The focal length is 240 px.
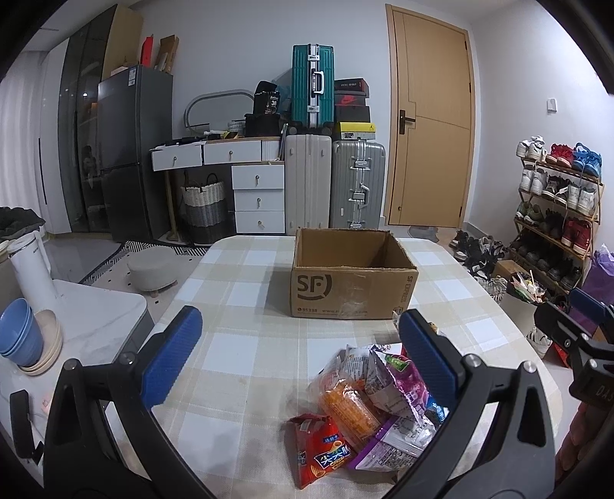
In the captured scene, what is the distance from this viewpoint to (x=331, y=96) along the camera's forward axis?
59.44 inches

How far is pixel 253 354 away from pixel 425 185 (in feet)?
8.285

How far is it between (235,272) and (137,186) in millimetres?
1840

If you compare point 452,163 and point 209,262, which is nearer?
point 209,262

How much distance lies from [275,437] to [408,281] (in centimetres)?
34.3

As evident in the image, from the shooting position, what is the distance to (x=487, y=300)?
471 mm

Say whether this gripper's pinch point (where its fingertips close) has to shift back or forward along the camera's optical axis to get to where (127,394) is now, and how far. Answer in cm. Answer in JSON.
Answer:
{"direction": "back", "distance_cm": 8.3}

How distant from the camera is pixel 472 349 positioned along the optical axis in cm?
33.6

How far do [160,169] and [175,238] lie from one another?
67.3 cm

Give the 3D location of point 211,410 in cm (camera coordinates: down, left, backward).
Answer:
(23.6, 12.5, -25.1)

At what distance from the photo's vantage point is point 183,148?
165.3cm

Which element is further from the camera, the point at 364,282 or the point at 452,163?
the point at 452,163

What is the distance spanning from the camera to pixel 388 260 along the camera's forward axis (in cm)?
54.0

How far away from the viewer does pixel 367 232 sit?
1.837 ft

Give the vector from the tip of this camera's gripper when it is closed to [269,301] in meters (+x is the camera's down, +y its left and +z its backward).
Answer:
(0.093, 0.066, -0.364)

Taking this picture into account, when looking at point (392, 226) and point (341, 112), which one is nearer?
point (341, 112)

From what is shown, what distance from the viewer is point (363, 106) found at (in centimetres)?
164.2

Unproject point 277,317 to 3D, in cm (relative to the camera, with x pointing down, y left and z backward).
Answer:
(14.8, 4.7, -45.0)

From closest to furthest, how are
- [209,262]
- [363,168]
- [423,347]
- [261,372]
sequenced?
[423,347] → [261,372] → [209,262] → [363,168]

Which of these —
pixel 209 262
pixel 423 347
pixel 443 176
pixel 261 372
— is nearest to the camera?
pixel 423 347

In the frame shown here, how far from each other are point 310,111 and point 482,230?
8.409 feet

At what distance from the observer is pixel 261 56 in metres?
1.755

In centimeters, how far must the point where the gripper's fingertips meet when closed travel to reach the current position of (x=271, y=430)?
24.0

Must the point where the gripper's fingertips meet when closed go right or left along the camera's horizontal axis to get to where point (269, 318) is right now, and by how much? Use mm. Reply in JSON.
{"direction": "left", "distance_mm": 61}

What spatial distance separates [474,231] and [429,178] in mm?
1098

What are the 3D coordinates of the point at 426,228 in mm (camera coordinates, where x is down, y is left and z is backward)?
(-169, -1529, -2554)

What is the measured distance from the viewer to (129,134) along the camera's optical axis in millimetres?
1548
